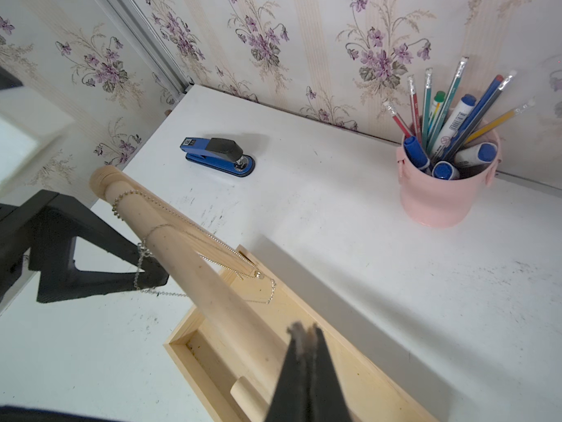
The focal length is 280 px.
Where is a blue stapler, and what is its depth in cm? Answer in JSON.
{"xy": [216, 152], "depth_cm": 47.1}
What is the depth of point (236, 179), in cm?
49.9
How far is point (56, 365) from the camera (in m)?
0.421
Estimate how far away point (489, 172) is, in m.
0.282
